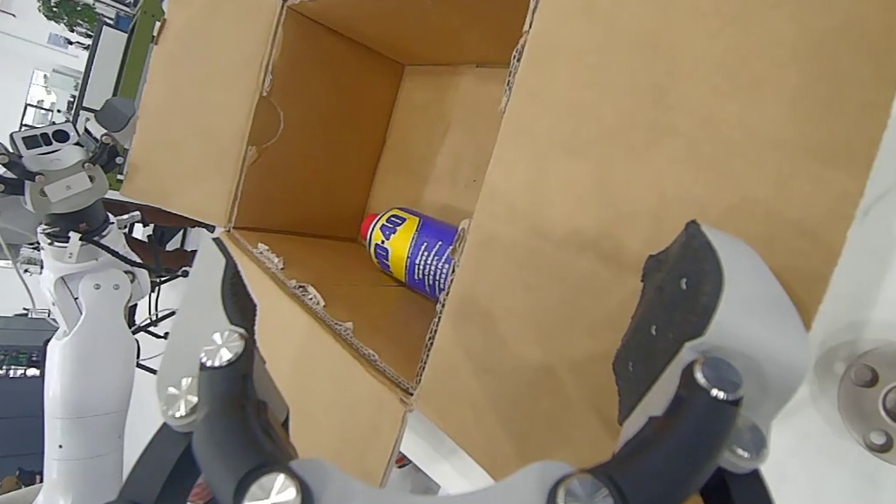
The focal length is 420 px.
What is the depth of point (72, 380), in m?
0.437
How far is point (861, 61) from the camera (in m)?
0.098
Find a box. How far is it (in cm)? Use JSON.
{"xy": [569, 87], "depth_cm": 16.0}
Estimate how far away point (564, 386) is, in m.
0.150
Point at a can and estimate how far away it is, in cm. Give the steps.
Position in the image: (410, 244)
Edge pixels: (396, 278), (419, 213)
Apparent size = √((419 − 396)² + (278 − 213)²) = 69 px
Real size ≈ 6.1 cm
Depth = focal length × real size ÷ apparent size = 420 × 6.1 ÷ 69 = 37.1 cm
